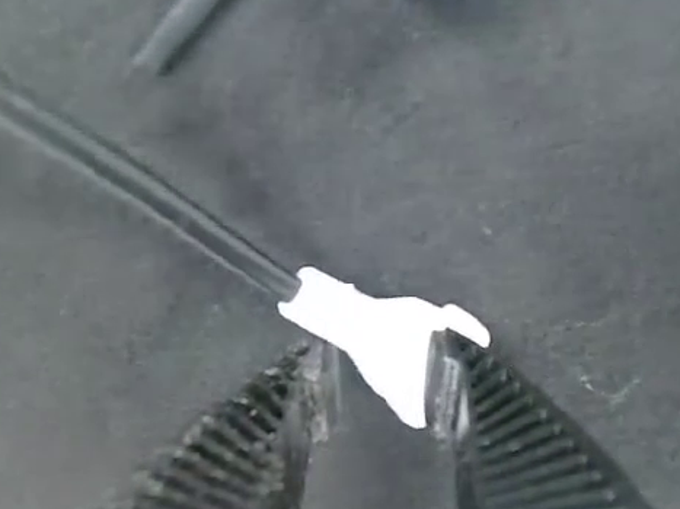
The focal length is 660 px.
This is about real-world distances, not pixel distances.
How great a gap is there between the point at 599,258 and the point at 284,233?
0.051 m

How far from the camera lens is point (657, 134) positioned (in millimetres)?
97

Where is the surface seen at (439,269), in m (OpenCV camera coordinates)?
(0.016, 0.002, 0.107)

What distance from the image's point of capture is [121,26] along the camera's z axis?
9.3 cm

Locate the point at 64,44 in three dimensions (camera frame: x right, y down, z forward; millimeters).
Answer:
(-37, -29, 93)

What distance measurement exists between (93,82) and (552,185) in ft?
0.225

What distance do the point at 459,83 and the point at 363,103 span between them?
1.4 centimetres

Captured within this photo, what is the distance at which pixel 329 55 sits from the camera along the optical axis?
3.70 inches

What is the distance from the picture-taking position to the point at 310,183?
4.02 inches

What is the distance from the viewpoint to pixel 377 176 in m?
0.101

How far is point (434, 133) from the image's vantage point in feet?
0.320

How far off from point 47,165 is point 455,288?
65 millimetres

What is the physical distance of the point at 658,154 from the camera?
99 millimetres

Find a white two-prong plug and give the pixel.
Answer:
(357, 317)

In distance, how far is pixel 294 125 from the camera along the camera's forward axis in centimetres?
9.8
